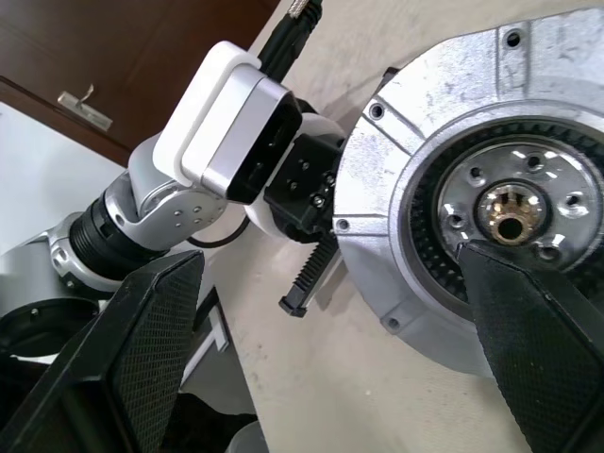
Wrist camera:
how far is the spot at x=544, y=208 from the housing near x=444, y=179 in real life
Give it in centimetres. approx. 2.9 cm
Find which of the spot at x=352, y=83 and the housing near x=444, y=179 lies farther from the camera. the spot at x=352, y=83
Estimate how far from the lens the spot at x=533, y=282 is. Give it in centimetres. approx. 7.0 cm
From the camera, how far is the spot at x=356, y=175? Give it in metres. approx. 0.120 m
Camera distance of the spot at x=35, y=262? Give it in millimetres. approx. 244 mm
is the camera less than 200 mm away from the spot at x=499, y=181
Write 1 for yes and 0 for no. 1
